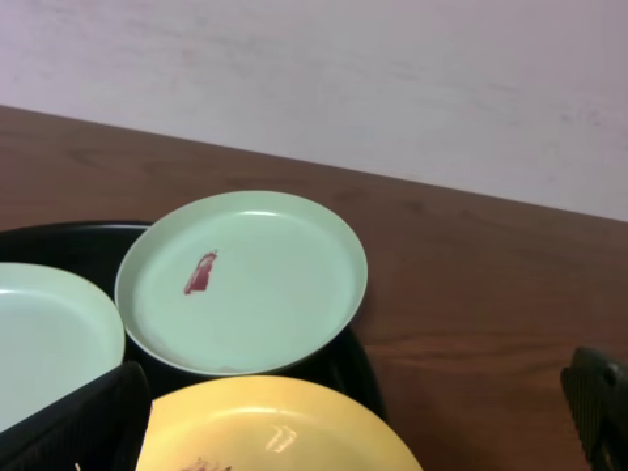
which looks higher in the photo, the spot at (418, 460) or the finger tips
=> In the photo, the finger tips appear higher than the spot at (418, 460).
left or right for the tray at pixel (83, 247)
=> Pretty sure it's left.
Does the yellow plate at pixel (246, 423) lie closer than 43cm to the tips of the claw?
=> Yes
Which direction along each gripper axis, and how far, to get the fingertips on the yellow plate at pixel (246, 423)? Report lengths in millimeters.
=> It's 57mm to the left, 127mm down and 102mm forward.
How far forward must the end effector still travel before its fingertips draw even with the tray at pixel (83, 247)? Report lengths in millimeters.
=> About 231mm along the axis.
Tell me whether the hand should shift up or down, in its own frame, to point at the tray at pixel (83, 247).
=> In the end effector's frame, pointing straight at the tray at pixel (83, 247) requires the gripper to move down.
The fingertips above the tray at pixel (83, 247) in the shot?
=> No.
